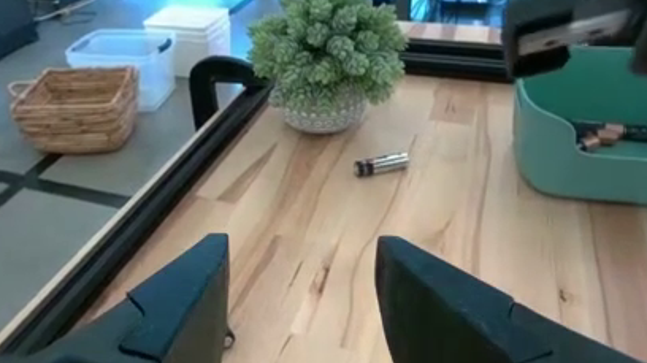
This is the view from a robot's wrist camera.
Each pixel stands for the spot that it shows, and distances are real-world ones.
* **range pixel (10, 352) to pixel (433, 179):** 35.1 cm
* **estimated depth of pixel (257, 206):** 43.5 cm
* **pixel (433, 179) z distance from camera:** 46.7 cm
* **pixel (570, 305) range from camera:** 35.3 cm
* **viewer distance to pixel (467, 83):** 62.0 cm
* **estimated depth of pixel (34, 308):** 32.1 cm
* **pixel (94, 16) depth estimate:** 351.0 cm
